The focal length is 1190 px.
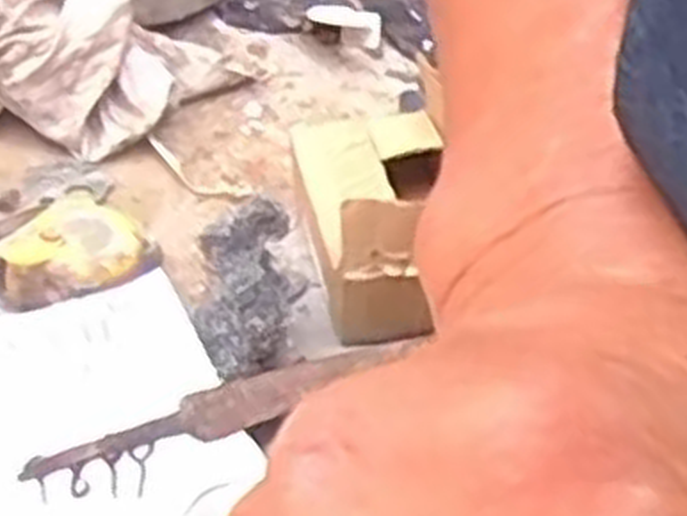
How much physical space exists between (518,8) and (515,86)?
18 millimetres

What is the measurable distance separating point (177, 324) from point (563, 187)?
1.182ft

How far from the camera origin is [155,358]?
0.51 meters

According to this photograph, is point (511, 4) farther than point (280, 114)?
No

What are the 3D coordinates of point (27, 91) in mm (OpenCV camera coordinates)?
(-174, -91, 650)

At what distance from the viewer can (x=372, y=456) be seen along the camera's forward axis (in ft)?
0.40

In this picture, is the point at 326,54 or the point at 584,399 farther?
the point at 326,54

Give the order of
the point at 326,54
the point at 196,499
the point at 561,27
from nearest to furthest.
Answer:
the point at 561,27
the point at 196,499
the point at 326,54

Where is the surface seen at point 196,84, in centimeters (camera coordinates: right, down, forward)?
(-9.1, -10.7, 73.3)

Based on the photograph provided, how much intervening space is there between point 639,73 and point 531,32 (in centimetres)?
4.4

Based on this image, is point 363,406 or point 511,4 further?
point 511,4

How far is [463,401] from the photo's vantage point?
0.384 ft

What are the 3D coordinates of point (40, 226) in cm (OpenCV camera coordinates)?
(-14.6, -1.5, 56.8)

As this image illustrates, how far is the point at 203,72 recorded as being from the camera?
2.414ft

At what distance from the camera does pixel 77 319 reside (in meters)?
0.51

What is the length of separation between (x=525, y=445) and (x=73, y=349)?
1.360 ft

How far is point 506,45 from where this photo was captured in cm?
21.9

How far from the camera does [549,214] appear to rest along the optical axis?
0.605 feet

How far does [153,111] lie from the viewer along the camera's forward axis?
69.0cm

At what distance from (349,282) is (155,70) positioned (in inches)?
8.37

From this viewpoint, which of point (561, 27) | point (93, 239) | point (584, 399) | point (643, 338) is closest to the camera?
point (584, 399)

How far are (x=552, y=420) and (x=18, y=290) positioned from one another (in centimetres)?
48.3

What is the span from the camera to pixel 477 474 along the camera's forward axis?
0.368 ft
